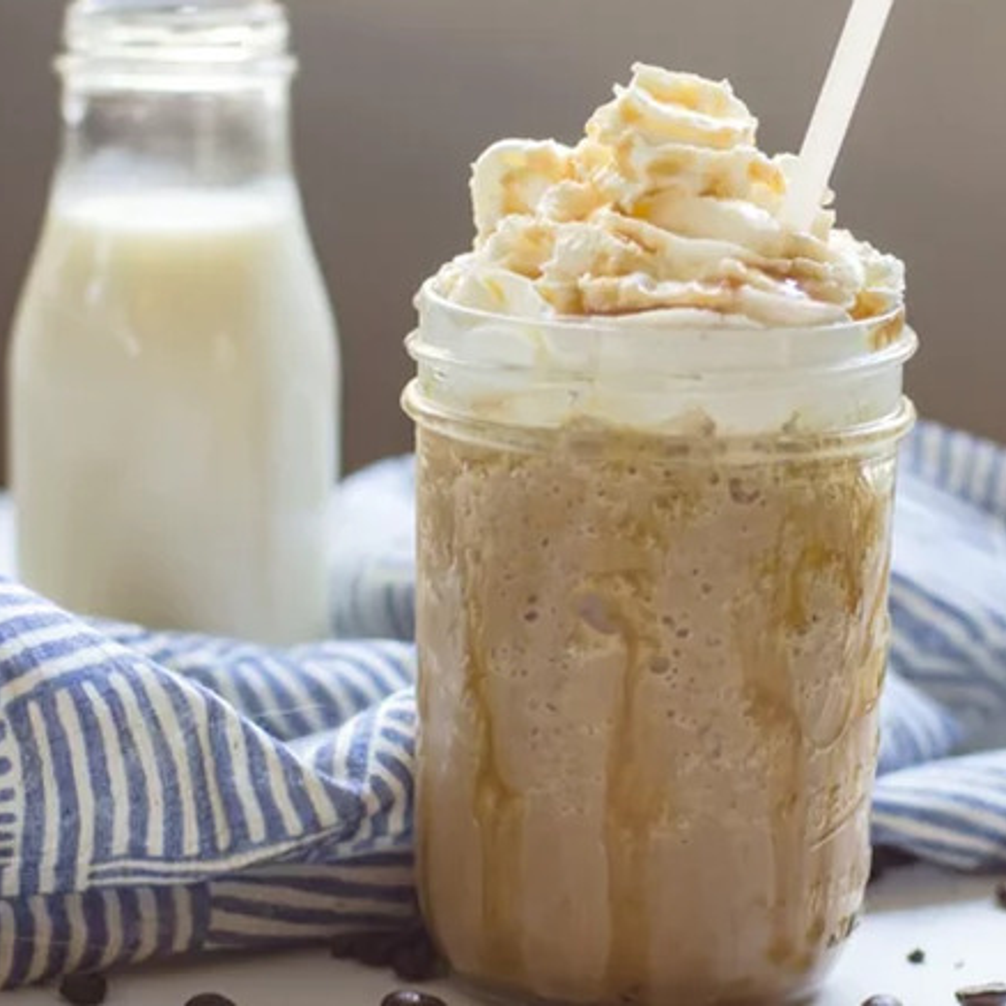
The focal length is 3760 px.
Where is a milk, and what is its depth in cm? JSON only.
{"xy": [175, 412], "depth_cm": 75.9}
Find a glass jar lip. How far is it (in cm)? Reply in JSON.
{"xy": [655, 329], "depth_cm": 59.3}
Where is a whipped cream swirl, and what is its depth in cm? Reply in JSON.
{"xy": [660, 221], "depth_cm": 60.9}
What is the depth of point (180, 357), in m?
0.758
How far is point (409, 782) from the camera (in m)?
0.660
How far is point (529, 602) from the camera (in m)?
0.610
